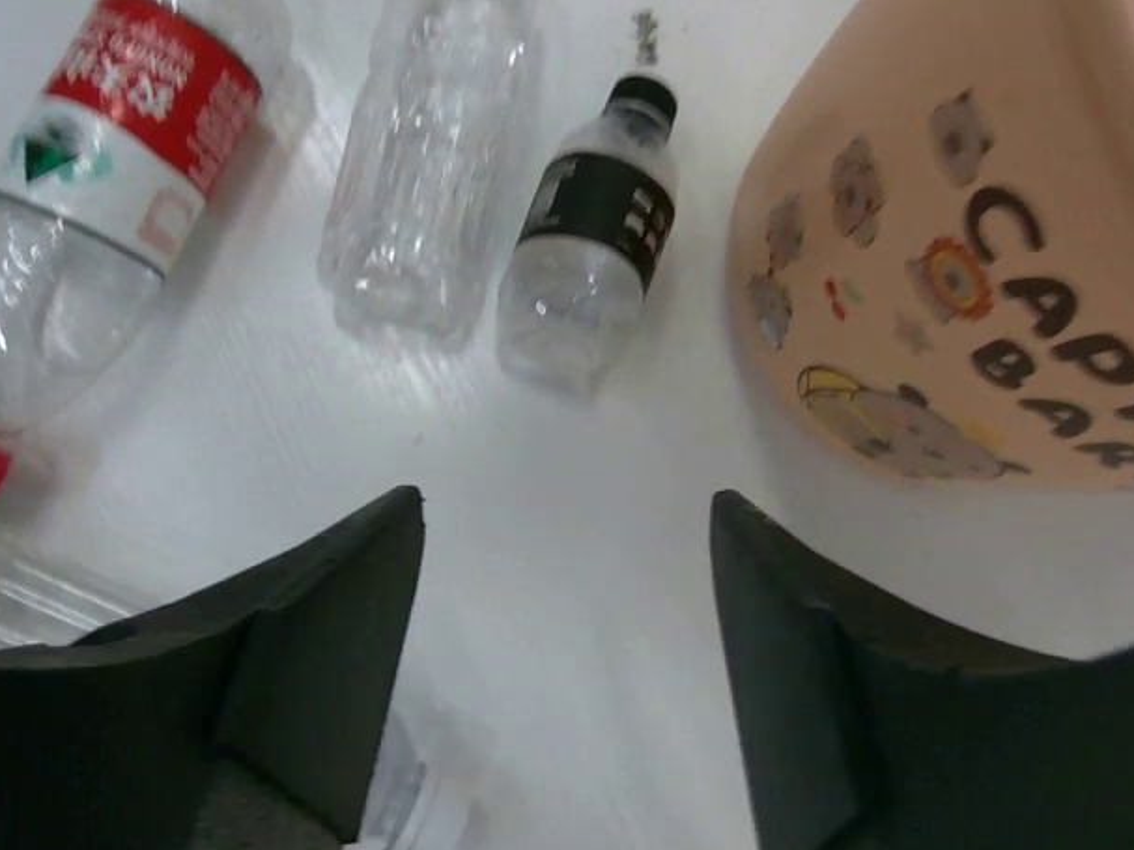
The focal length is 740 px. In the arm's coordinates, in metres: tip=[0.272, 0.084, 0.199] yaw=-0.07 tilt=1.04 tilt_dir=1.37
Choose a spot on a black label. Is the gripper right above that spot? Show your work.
Black label: at (595, 197)
Spot straight below the gripper: (497, 517)
Offset right in the image ≈ 0.031 m
Offset up in the image ≈ 0.124 m
Image right, in the arm's axes = (cos(yaw), sin(yaw)) = (cos(-0.07), sin(-0.07)) = (0.998, -0.070)
Image up, in the arm's axes = (-sin(yaw), cos(yaw)) = (0.070, 0.998)
Move = offset right × image right + offset up × image up = 0.031 × (0.998, -0.070) + 0.124 × (0.070, 0.998) = (0.040, 0.122) m
Goal = tip + move = (0.272, 0.084) + (0.040, 0.122) = (0.312, 0.206) m
Distance to move = √(0.040² + 0.122²) = 0.128 m
Lined up (within 0.02 m)? 0.128 ≥ 0.02, so no
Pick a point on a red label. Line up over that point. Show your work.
Red label: at (141, 66)
Spot straight below the gripper: (497, 517)
Offset right in the image ≈ -0.138 m
Offset up in the image ≈ 0.162 m
Image right, in the arm's axes = (cos(yaw), sin(yaw)) = (cos(-0.07), sin(-0.07)) = (0.998, -0.070)
Image up, in the arm's axes = (-sin(yaw), cos(yaw)) = (0.070, 0.998)
Move = offset right × image right + offset up × image up = -0.138 × (0.998, -0.070) + 0.162 × (0.070, 0.998) = (-0.126, 0.171) m
Goal = tip + move = (0.272, 0.084) + (-0.126, 0.171) = (0.146, 0.255) m
Distance to move = √((-0.126)² + 0.171²) = 0.212 m
Lined up already (within 0.02 m)? 0.212 ≥ 0.02, so no
